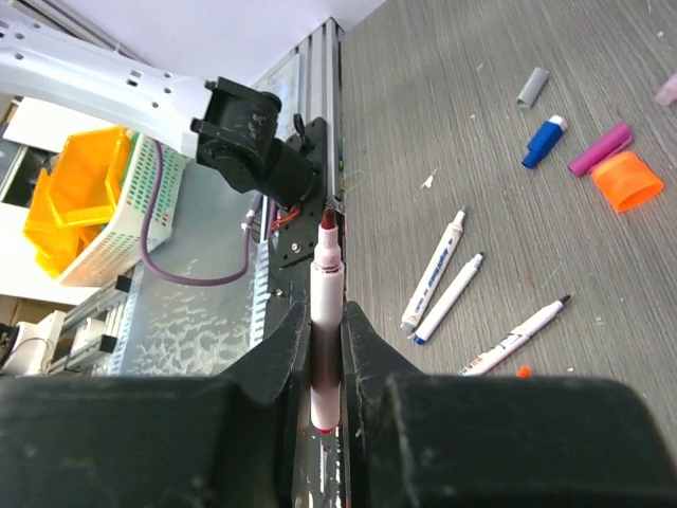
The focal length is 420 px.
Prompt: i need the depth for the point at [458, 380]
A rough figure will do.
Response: 3 cm.

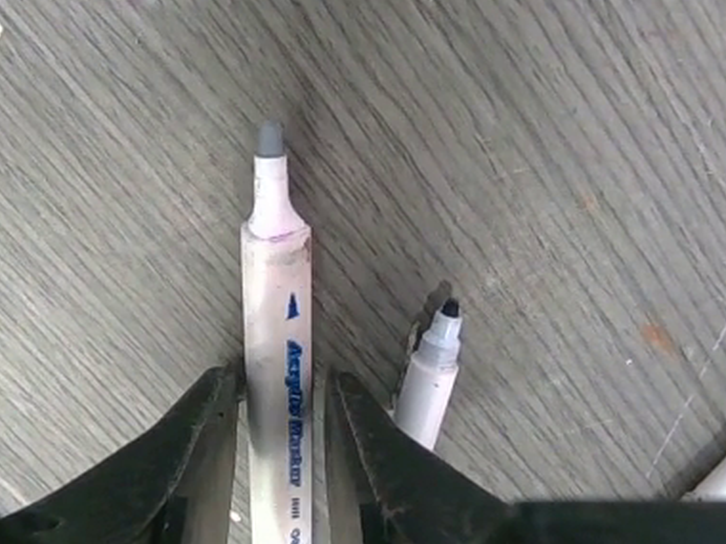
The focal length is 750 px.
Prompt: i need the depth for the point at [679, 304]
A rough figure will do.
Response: 14 cm.

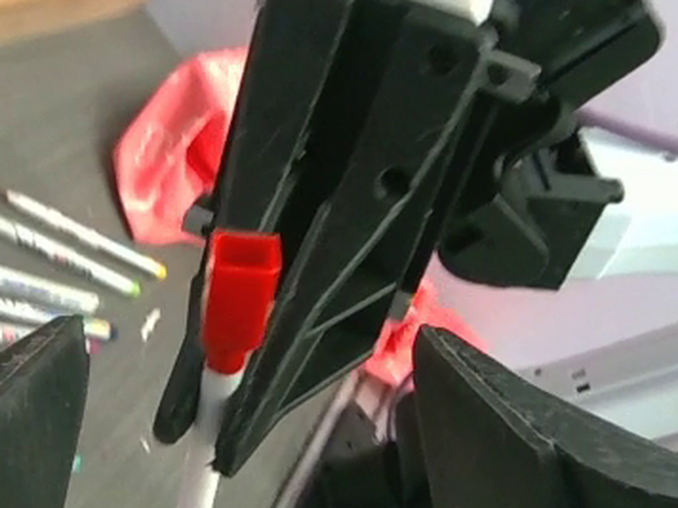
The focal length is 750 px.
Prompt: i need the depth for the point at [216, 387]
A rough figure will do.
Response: 17 cm.

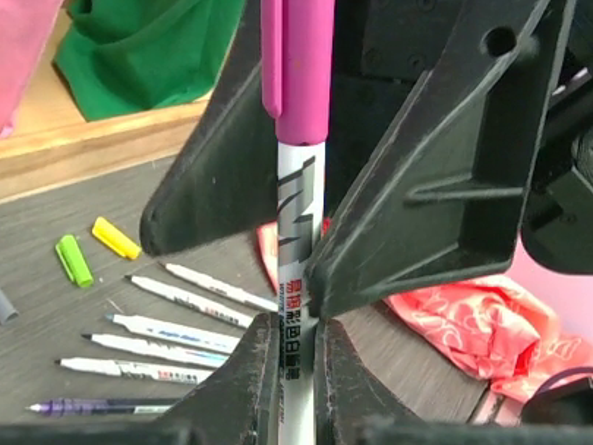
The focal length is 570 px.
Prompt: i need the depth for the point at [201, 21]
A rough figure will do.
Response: 51 cm.

